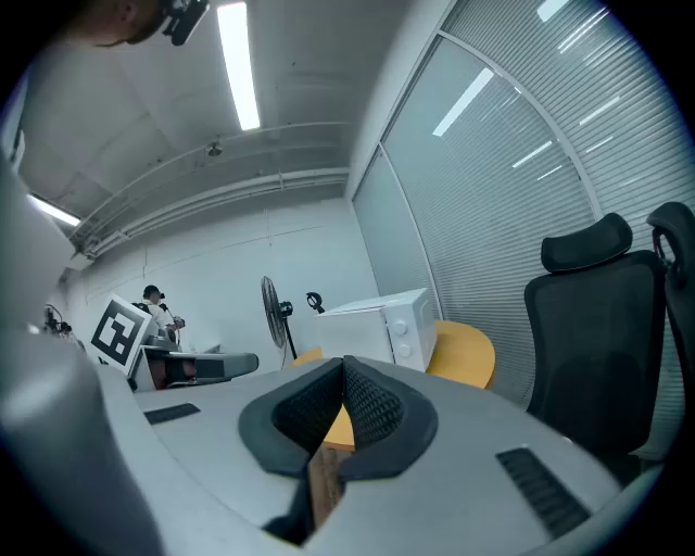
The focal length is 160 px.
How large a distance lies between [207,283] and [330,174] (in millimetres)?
2324

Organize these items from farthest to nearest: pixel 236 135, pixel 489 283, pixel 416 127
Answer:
pixel 236 135 → pixel 416 127 → pixel 489 283

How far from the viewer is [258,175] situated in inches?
78.36

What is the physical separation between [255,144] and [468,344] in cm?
299.0

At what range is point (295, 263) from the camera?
7.332 feet

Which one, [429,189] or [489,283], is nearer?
[489,283]

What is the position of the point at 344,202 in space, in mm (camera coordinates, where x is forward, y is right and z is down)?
(2515, -8, -1147)

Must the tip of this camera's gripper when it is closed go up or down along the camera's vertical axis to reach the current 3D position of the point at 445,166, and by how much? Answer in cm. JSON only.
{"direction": "up", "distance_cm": 71.5}

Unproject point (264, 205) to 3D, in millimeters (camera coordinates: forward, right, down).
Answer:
(2282, -1243, -1051)

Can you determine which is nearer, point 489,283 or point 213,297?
point 489,283

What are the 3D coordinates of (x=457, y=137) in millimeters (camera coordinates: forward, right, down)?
(659, 634, -772)

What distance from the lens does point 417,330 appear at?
0.445 meters

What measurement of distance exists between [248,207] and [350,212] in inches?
62.14

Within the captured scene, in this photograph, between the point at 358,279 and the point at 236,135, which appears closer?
the point at 236,135

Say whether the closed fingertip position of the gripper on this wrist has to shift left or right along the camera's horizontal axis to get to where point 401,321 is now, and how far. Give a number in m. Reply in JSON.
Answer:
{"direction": "right", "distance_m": 0.173}

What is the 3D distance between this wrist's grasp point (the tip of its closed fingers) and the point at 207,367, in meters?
0.210

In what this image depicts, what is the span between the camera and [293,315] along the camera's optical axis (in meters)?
2.115

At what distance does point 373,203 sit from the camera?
1.794 m

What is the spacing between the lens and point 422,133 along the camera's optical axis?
86.1 centimetres

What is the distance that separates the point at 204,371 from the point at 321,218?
2451mm

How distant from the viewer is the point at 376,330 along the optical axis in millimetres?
521

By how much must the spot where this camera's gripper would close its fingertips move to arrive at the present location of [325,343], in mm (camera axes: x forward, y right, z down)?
(572, -80, 249)

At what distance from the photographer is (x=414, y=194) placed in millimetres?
1155

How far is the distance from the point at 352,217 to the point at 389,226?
2.994ft

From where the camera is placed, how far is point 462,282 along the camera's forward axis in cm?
94.3

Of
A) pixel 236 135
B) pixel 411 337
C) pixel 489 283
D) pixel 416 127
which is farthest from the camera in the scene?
pixel 236 135

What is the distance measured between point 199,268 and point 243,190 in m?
1.295
